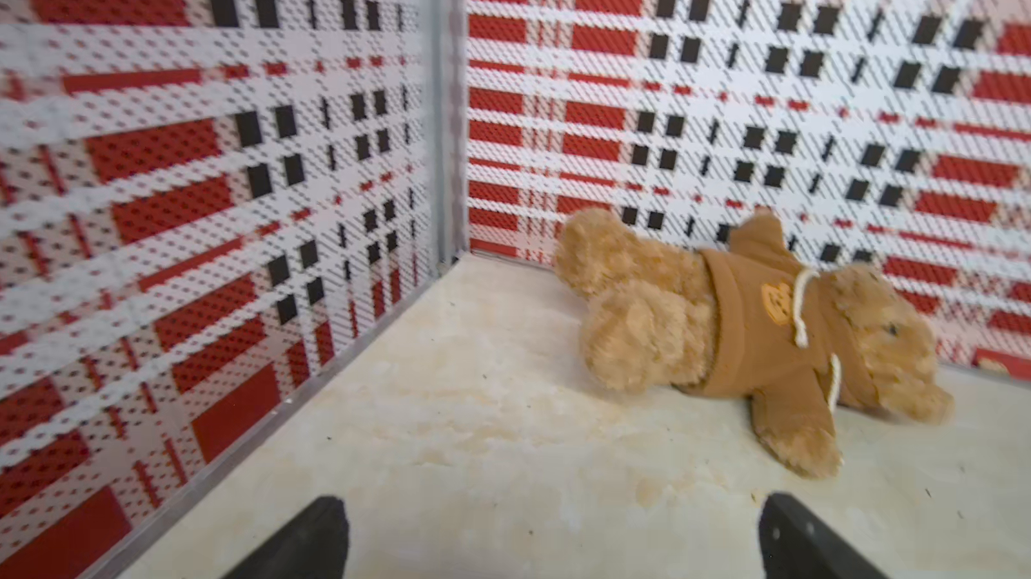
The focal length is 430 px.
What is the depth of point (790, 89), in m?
0.42
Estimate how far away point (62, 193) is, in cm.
20.9
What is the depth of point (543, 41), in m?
0.46
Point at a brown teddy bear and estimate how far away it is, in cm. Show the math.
Location: (734, 322)
Endpoints: (558, 241), (947, 416)
Size in pixels = √((947 − 558)² + (416 − 241)²) = 427 px
Real size ≈ 30.5 cm
Distance = focal length × real size ÷ size in pixels = 430 × 30.5 ÷ 427 = 30.7 cm
